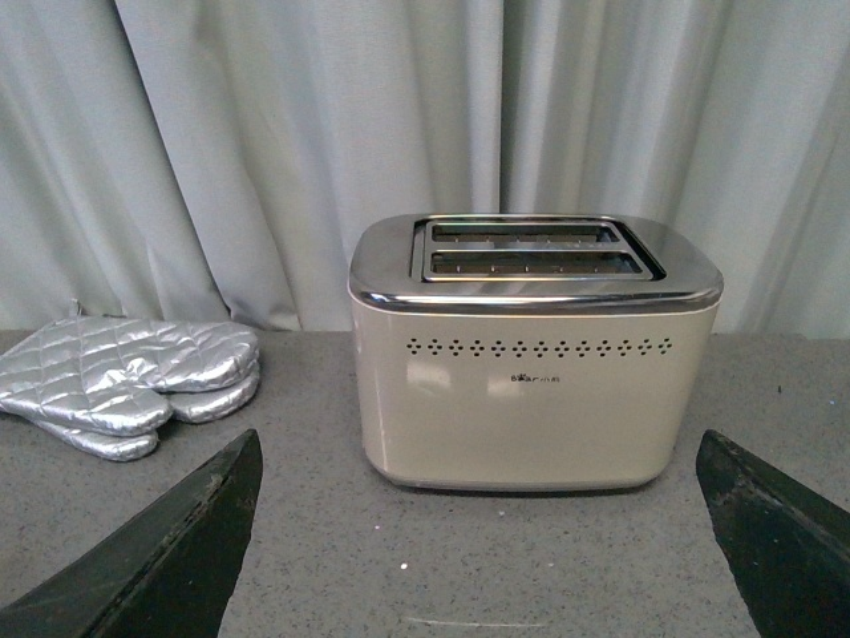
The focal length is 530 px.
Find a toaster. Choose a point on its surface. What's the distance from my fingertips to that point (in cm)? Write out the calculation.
Where the fingertips would meet: at (467, 444), depth: about 10.0 cm
Toaster: at (529, 346), depth: about 33.6 cm
Forward = object depth - fingertip depth = 33.6 - 10.0 = 23.6 cm
Right of the fingertips: about 5.8 cm
Down from the fingertips: about -0.9 cm
Distance = sqrt(forward^2 + right^2 + down^2) = sqrt(23.6^2 + 5.8^2 + (-0.9)^2) = 24.3 cm
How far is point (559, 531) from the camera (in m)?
0.39
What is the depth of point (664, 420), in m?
0.38
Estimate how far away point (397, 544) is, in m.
0.38
